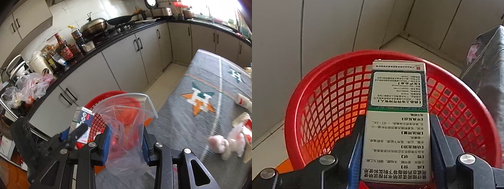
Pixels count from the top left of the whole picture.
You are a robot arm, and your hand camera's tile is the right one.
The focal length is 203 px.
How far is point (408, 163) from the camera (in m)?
0.090
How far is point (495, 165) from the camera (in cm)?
16.0
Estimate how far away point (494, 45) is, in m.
0.467
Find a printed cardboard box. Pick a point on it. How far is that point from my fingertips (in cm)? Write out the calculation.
Where the fingertips would meet: pixel (397, 121), depth ≈ 13.1 cm
Printed cardboard box: pixel (397, 125), depth ≈ 10.3 cm
Ahead = object depth − fingertip depth = 10.3 − 13.1 = -2.8 cm
Right of the fingertips ≈ 0.0 cm
Down from the fingertips ≈ -0.5 cm
Total distance = √(ahead² + right² + down²) = √((-2.8)² + 0.0² + (-0.5)²) = 2.8 cm
